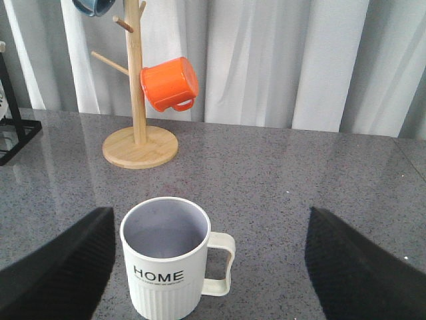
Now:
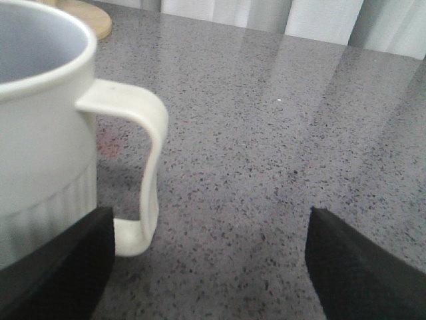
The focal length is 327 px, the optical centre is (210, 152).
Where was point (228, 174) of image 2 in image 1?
[259, 249]
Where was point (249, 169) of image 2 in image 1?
[271, 245]
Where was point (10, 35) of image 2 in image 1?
[169, 209]
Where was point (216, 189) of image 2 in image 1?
[254, 259]
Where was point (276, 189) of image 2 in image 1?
[285, 256]
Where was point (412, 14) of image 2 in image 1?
[382, 109]
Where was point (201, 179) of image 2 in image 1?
[245, 253]
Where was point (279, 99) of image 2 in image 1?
[287, 191]
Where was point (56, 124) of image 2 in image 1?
[202, 254]
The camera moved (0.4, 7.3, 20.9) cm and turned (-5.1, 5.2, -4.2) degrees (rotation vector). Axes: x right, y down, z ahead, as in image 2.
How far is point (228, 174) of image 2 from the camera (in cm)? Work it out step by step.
Same point in image 1: (259, 249)
Lens distortion: small
Without the rotation = (259, 249) rotated by (5.1, -5.2, 4.2) degrees = (222, 220)
Disparity in y = 220 - 174 = 46 px
Pixels from centre = 220 - 152 = 68 px
Depth = (focal length * move down - pixels from centre * move ahead) / disparity = (327 * 7.3 - 68 * 20.9) / 46 = (2387.1 - 1421.2) / 46 = 965.9 / 46 = 21.0 cm
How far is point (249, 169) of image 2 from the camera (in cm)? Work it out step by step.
Same point in image 1: (271, 245)
Lens distortion: small
Without the rotation = (271, 245) rotated by (5.1, -5.2, 4.2) degrees = (234, 216)
Disparity in y = 216 - 169 = 47 px
Pixels from centre = 216 - 152 = 64 px
Depth = (focal length * move down - pixels from centre * move ahead) / disparity = (327 * 7.3 - 64 * 20.9) / 47 = (2387.1 - 1337.6) / 47 = 1049.5 / 47 = 22.3 cm
